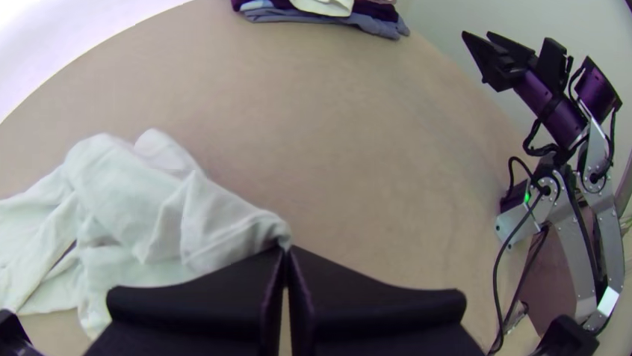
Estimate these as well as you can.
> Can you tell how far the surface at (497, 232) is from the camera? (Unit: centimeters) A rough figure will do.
30 cm
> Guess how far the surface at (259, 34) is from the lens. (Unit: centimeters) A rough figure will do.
36 cm
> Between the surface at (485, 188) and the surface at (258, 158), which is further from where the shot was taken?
the surface at (485, 188)
